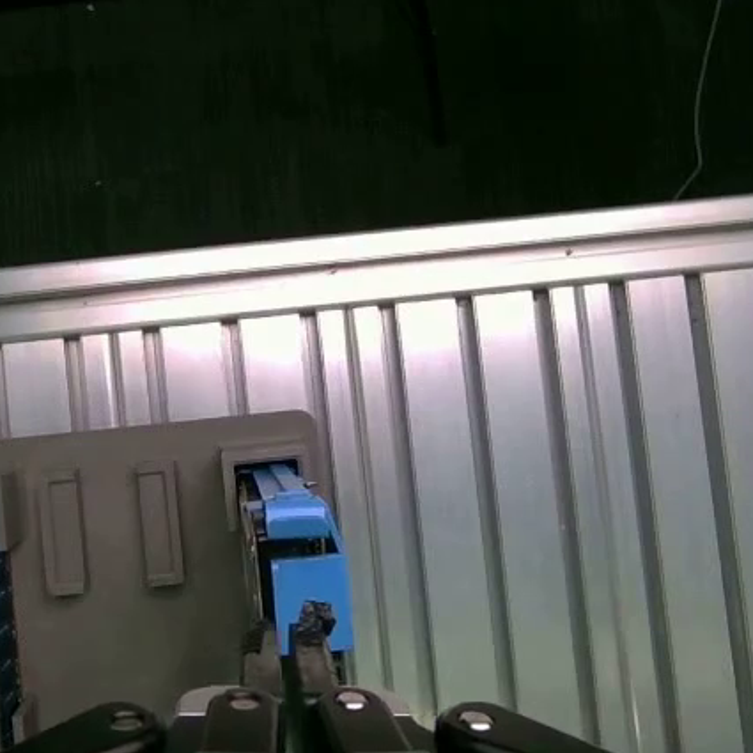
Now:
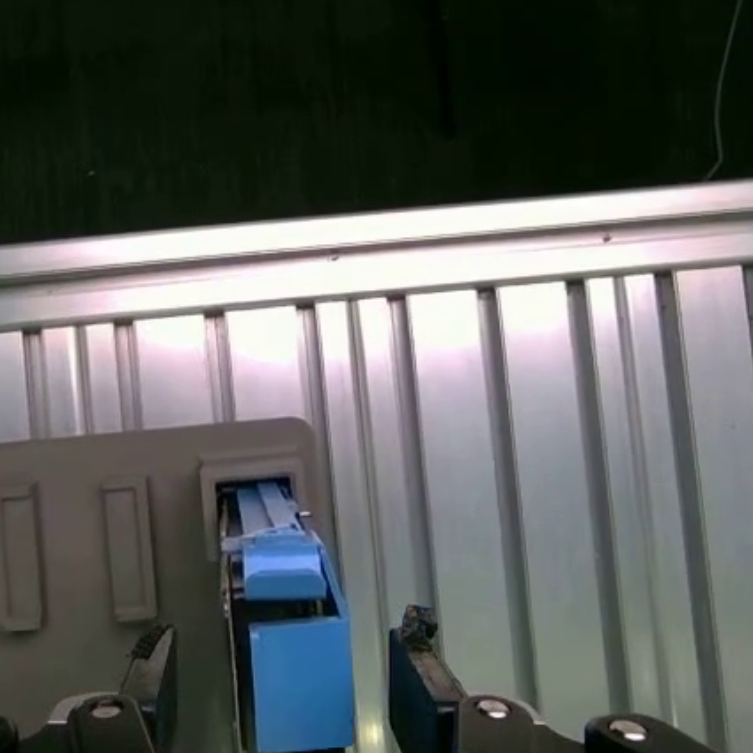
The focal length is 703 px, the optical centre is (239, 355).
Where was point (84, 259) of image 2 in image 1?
[114, 275]
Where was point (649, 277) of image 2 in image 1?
[604, 286]
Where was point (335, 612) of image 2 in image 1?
[337, 551]
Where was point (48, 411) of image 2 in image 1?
[87, 407]
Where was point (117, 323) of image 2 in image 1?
[145, 330]
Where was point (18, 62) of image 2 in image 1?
[26, 78]
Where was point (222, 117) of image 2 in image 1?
[222, 129]
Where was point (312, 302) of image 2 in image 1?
[314, 310]
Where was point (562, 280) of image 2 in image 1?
[529, 290]
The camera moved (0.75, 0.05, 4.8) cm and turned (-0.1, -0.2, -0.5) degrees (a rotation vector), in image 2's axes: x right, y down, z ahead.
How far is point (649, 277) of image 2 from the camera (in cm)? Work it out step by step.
Match in image 1: (604, 286)
Lens distortion: small
Corrected for the turn = (604, 286) rotated by (0.1, 0.2, 0.5) degrees = (608, 288)
Parallax in x = 608 - 649 = -41 px
Pixels from centre = 608 - 239 = 369 px
Depth = (focal length · move right - pixels from centre · move ahead) / parallax = (703 · 0.75 - 369 · 4.8) / (-41) = (527.25 - 1771.2) / (-41) = -1243.95 / (-41) = 30.3 cm
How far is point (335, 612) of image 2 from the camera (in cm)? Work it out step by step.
Match in image 1: (337, 551)
Lens distortion: small
Corrected for the turn = (337, 551) rotated by (0.1, 0.2, 0.5) degrees = (338, 551)
Parallax in y = 551 - 612 = -61 px
Pixels from centre = 551 - 355 = 196 px
Depth = (focal length · move down - pixels from centre · move ahead) / parallax = (703 · 0.05 - 196 · 4.8) / (-61) = (35.15 - 940.8) / (-61) = -905.65 / (-61) = 14.8 cm
